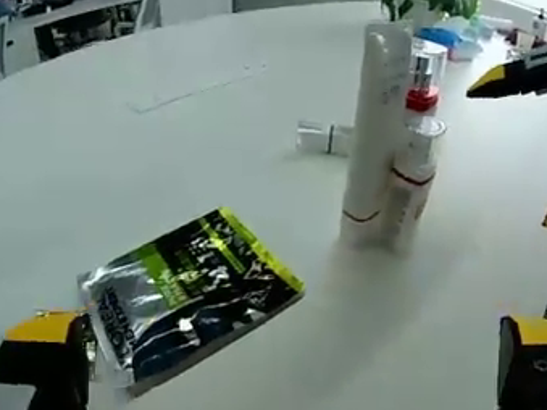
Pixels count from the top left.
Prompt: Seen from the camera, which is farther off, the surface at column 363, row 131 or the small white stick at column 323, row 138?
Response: The small white stick at column 323, row 138.

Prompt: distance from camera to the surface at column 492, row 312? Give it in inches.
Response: ~9.2 in.

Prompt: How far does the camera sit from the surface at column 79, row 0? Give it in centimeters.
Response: ~227.5 cm.

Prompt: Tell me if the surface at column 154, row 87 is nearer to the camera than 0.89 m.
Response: Yes.

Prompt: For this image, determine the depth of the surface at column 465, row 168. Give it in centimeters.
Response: ~38.4 cm.

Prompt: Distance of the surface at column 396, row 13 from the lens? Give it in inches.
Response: ~34.3 in.

